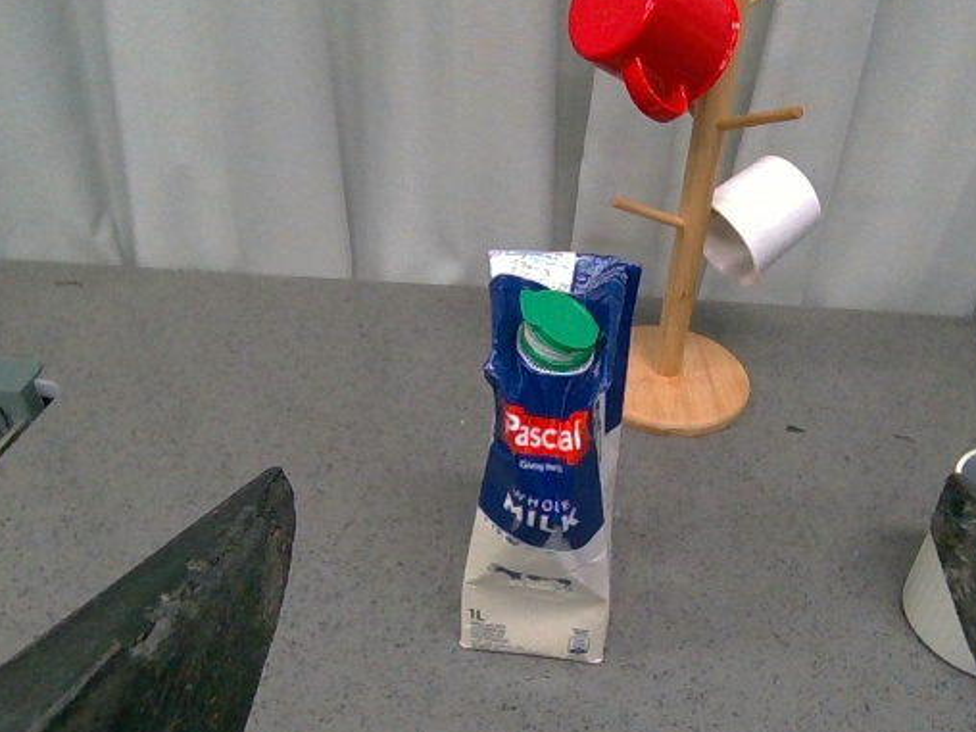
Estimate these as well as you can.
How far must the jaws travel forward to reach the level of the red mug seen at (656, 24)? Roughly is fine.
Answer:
Estimated 34cm.
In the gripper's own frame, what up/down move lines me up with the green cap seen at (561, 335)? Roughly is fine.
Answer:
You'd move 7cm down.
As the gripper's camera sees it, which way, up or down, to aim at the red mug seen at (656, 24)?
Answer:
I'd say up.
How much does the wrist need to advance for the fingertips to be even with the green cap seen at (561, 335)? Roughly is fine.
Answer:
That'd be 18cm.
